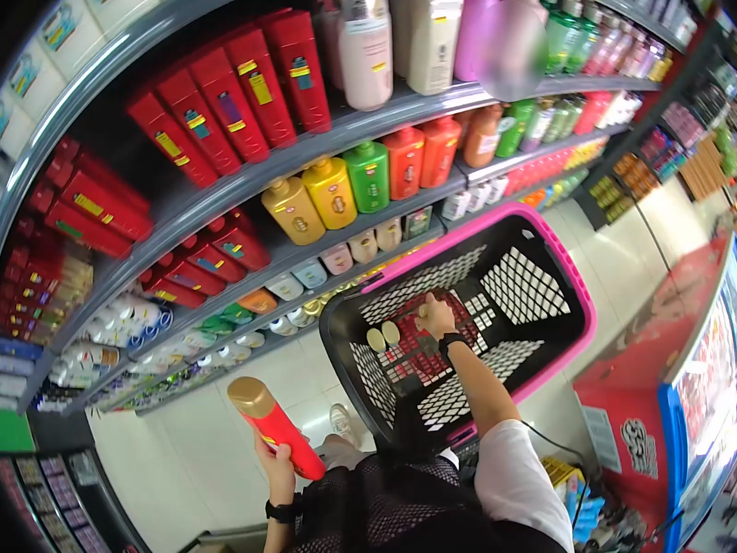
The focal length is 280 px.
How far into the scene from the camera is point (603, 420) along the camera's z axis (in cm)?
88.7

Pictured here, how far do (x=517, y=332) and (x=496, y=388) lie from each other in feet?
1.673

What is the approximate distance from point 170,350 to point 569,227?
221.2 centimetres

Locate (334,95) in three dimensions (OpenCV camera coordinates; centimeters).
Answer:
(-6.1, -30.6, 40.4)

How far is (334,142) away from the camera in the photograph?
0.423 metres

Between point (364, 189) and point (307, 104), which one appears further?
point (364, 189)

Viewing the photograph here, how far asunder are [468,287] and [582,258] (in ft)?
3.604

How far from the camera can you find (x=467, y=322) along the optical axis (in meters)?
0.931

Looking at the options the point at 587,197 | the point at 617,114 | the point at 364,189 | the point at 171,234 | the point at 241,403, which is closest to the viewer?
the point at 241,403

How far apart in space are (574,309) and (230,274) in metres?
0.848

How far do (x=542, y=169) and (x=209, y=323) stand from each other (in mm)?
1397

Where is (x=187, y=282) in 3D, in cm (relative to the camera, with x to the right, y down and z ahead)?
(-41.8, 1.1, 55.5)

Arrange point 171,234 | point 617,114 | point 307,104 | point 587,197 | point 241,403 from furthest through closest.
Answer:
point 587,197 → point 617,114 → point 171,234 → point 307,104 → point 241,403

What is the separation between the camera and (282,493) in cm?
31.3

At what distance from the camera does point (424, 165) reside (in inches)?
24.56

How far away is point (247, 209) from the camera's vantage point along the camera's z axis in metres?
0.593

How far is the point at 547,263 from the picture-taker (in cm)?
59.8

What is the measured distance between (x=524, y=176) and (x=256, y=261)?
3.279ft

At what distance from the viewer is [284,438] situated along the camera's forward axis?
31.3 cm

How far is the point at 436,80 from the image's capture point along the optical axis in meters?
0.365

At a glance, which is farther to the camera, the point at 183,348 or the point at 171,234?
the point at 183,348

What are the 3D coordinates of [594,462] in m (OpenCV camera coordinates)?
(1.294, 1.078, 0.960)

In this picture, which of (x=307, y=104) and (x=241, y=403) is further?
(x=307, y=104)
